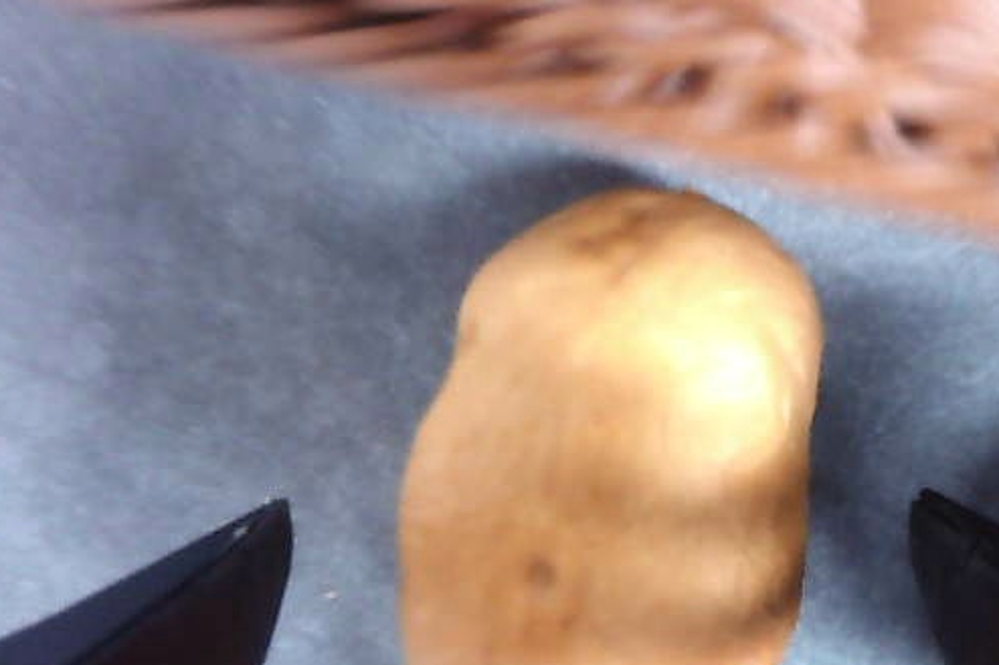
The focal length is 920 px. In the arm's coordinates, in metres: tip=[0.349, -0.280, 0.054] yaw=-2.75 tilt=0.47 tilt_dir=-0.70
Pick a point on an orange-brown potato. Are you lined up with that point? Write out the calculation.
Orange-brown potato: pixel (617, 484)
Going straight down, the gripper lands at: (603, 526)
Error right in the picture: about 0.006 m
Error up in the picture: about 0.008 m
Picture right, in the arm's axes = (cos(yaw), sin(yaw)) = (cos(-2.75), sin(-2.75)) = (-0.924, -0.382)
Picture up, in the arm's axes = (-sin(yaw), cos(yaw)) = (0.382, -0.924)
Move = error right * picture right + error up * picture up = 0.006 * (-0.924, -0.382) + 0.008 * (0.382, -0.924) = (-0.002, -0.010) m
Target = tip + move = (0.349, -0.280) + (-0.002, -0.010) = (0.347, -0.290) m
Length of the move = sqrt((-0.002)^2 + (-0.010)^2) = 0.010 m
Lined up (within 0.02 m)? 0.010 < 0.02, so yes
